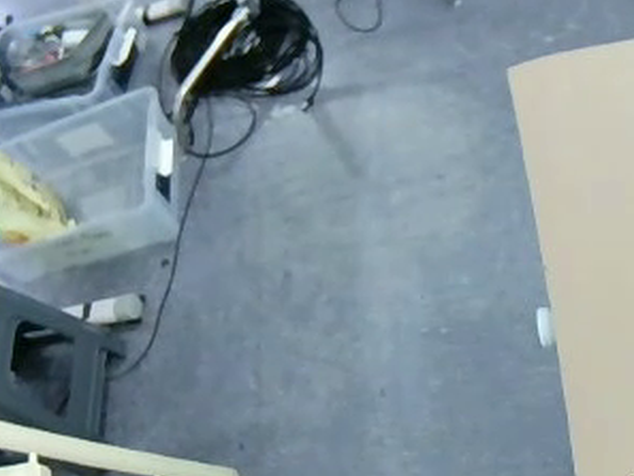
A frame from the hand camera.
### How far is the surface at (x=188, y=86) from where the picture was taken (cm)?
184 cm

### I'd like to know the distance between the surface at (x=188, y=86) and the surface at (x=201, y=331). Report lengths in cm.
60 cm

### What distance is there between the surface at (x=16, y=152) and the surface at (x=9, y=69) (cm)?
34 cm

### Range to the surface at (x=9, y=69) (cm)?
214 cm

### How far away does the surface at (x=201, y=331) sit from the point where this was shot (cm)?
167 cm

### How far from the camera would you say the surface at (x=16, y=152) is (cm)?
196 cm

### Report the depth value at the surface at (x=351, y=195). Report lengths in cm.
168 cm

